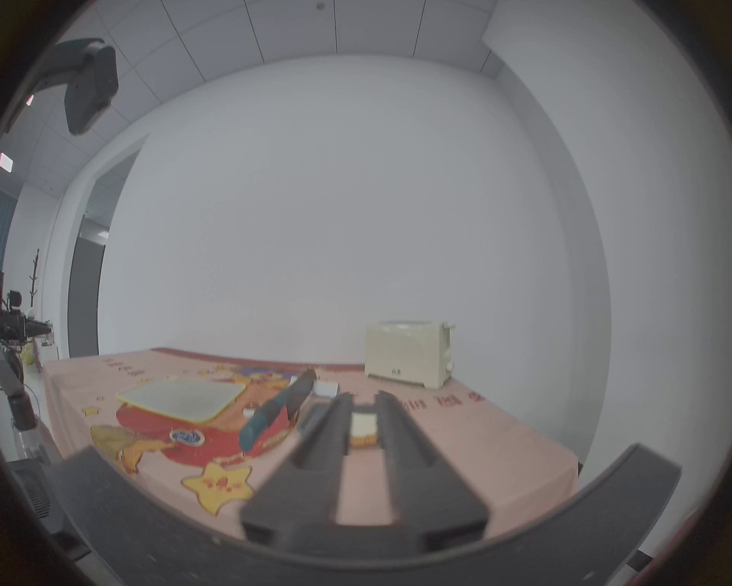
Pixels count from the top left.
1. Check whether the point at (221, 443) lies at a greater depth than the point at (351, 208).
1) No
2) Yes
1
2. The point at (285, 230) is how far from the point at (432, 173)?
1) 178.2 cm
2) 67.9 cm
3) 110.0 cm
2
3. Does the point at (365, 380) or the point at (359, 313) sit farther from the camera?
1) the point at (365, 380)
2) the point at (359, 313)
2
